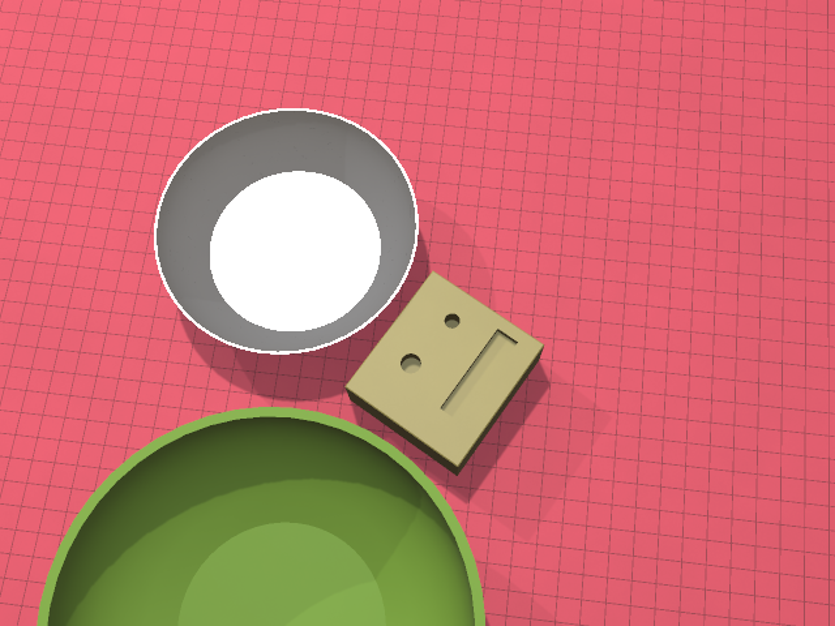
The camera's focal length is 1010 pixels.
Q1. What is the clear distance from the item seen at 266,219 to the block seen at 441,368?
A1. 7 millimetres

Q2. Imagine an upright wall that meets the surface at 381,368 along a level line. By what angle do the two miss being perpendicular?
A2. 0 degrees

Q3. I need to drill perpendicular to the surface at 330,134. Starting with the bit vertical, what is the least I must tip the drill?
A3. 60 degrees

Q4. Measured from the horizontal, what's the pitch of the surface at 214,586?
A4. 0 degrees

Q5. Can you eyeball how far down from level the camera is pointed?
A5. 72 degrees

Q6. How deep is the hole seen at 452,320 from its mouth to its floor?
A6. 10 millimetres

